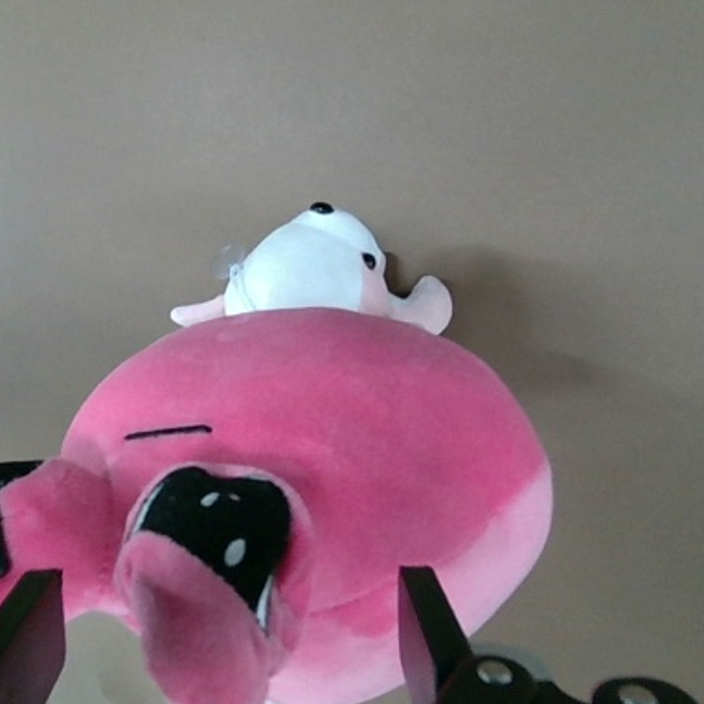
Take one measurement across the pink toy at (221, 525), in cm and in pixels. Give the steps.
Actual size ~ 12.9 cm
Edge pixels: (88, 399), (391, 686)
Apparent size = sqrt((391 - 88)**2 + (686 - 399)**2) = 417 px
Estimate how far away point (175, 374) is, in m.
0.228
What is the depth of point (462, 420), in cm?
23.1
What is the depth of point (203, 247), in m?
0.648
